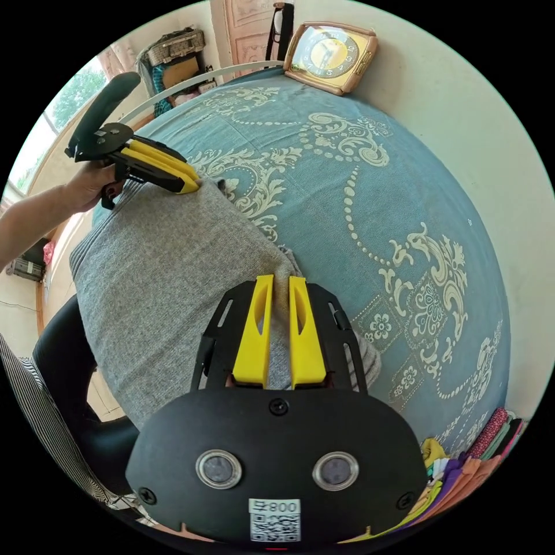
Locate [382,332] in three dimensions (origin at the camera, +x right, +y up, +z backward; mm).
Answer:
(131, -65, -176)

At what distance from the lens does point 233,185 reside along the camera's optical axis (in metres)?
0.211

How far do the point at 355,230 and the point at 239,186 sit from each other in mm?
177

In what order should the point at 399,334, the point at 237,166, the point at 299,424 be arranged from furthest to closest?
the point at 237,166, the point at 399,334, the point at 299,424

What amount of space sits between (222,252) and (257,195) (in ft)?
0.333

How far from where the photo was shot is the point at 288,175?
21.5 centimetres

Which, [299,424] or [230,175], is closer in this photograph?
[299,424]

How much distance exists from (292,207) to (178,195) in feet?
0.535

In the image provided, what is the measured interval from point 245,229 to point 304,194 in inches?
4.10

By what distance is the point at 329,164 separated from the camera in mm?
221

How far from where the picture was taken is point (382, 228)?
201 millimetres

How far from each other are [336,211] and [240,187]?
0.142 metres

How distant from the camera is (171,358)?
141 mm

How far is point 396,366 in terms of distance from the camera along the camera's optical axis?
16.7cm

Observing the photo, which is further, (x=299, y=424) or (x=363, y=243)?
(x=363, y=243)

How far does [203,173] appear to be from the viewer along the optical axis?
21.3 centimetres

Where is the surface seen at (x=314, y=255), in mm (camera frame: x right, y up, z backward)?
(42, 32, -193)

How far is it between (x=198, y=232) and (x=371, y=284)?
0.225 metres

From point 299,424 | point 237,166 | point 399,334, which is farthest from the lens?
point 237,166

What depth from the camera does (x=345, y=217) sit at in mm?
203

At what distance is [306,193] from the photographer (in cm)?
20.9

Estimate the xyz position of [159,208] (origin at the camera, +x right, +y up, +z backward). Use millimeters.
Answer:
(-170, 103, -177)

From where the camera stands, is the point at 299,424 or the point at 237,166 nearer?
the point at 299,424
